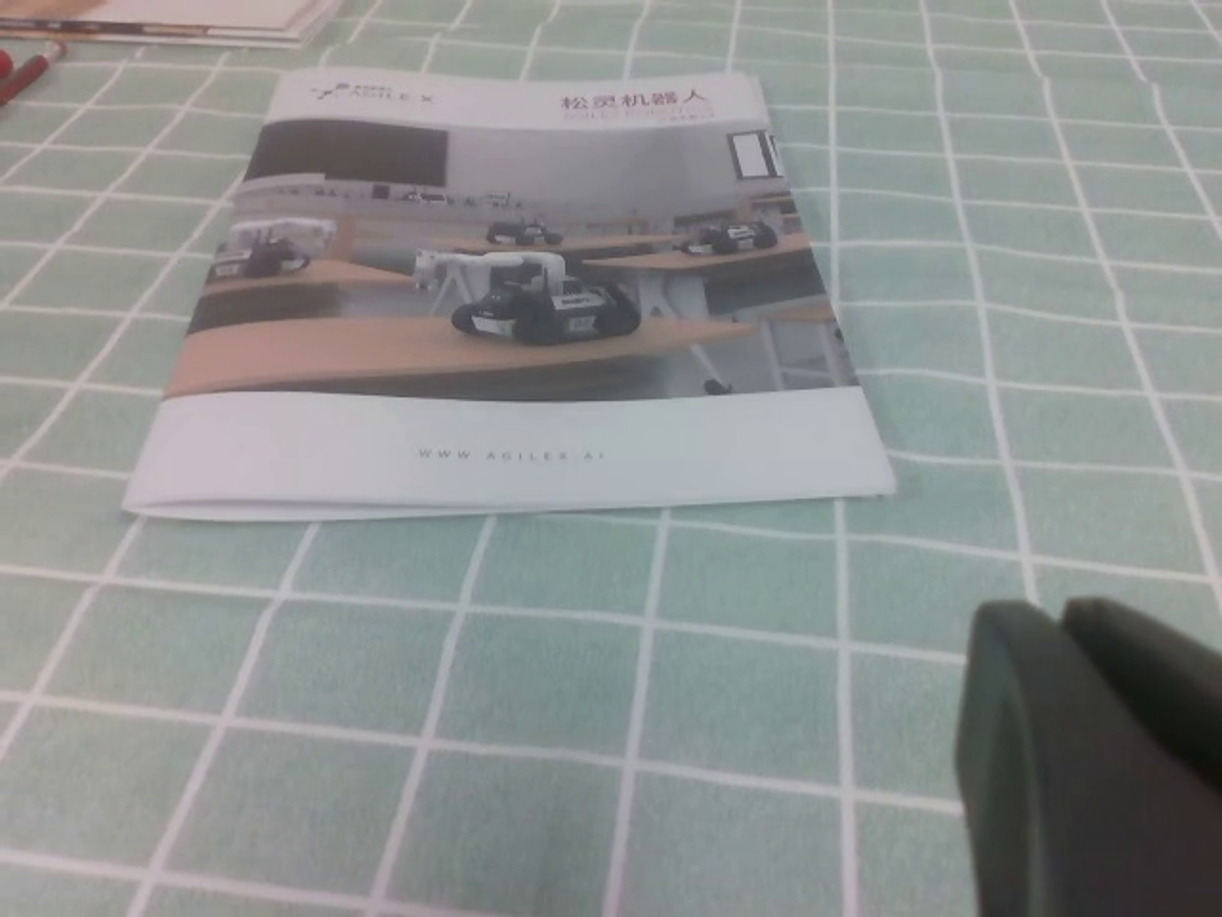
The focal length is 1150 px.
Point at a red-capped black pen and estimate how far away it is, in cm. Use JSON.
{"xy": [27, 75], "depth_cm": 54.9}
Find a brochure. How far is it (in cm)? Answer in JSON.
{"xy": [489, 297], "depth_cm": 39.8}
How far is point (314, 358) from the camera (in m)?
0.368
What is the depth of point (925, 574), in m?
0.301
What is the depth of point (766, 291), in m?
0.397
